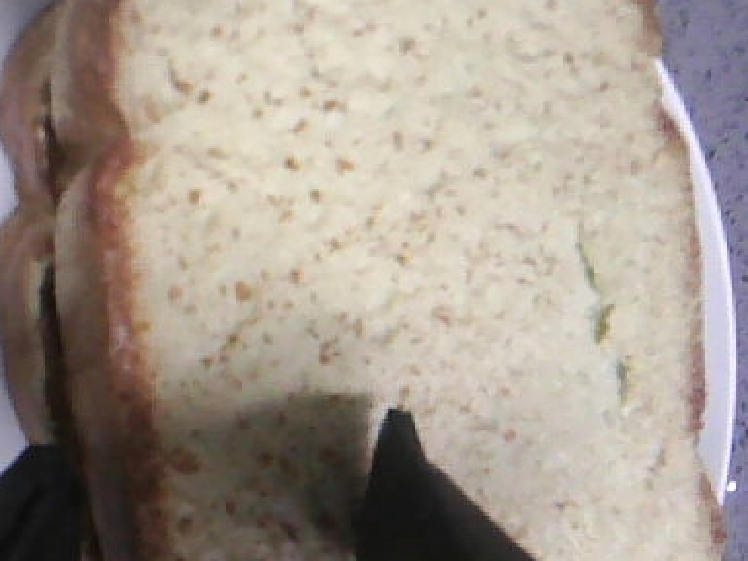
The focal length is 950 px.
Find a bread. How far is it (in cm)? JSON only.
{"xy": [351, 147], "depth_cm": 13.0}
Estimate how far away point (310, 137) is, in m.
0.127
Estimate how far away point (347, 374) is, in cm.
13.0
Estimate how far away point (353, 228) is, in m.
0.130
